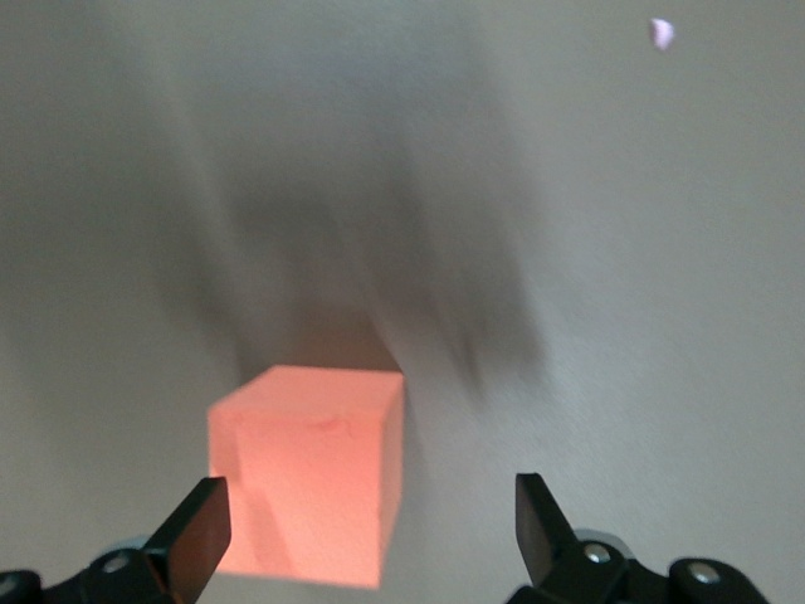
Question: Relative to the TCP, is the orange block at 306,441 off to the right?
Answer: nope

